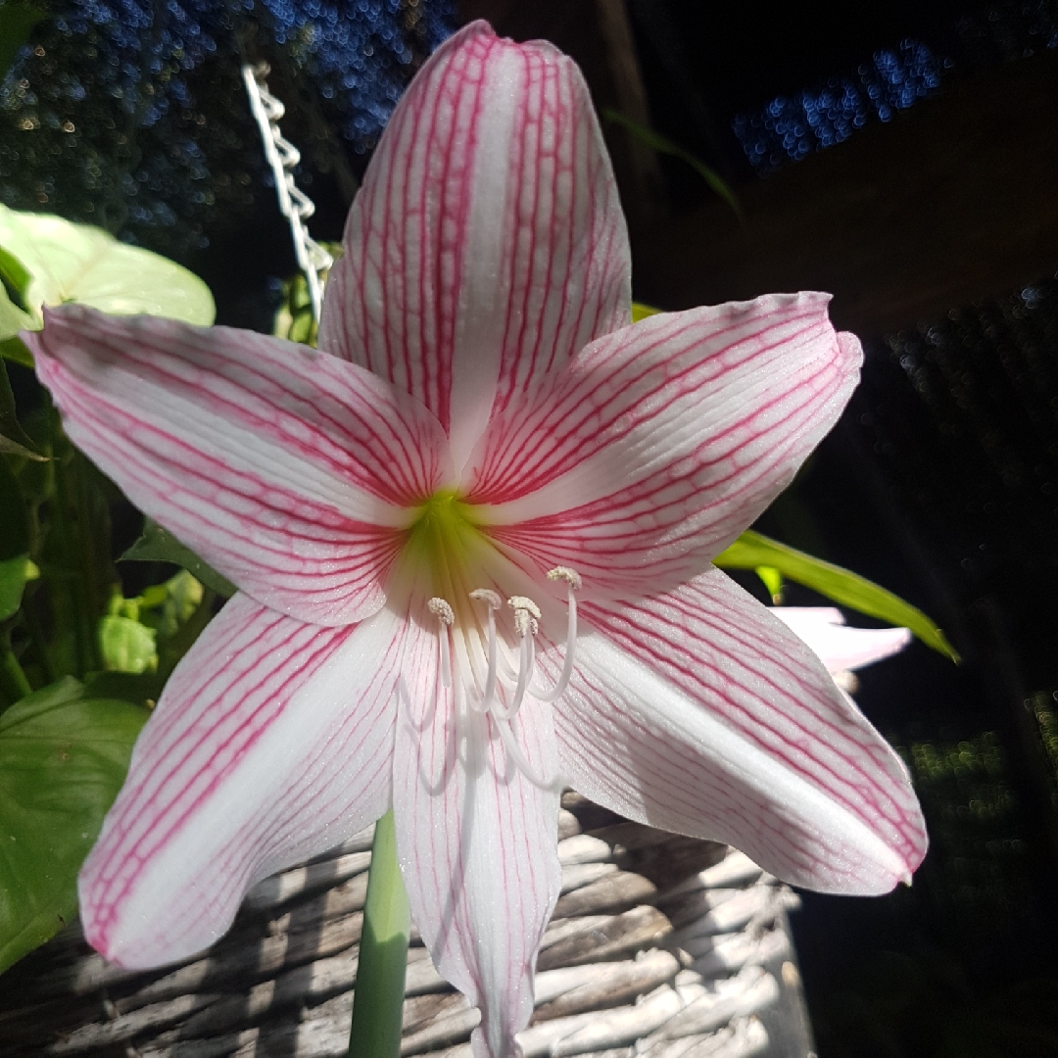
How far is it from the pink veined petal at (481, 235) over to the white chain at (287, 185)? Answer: about 13.9cm
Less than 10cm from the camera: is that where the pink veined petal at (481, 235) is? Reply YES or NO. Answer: NO
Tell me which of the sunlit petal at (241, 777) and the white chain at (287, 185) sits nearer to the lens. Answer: the sunlit petal
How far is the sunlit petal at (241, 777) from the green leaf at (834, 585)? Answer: about 19.5cm
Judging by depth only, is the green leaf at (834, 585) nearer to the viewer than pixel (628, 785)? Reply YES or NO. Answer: NO
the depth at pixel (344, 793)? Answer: about 25.8cm
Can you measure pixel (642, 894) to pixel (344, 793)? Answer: about 11.0cm
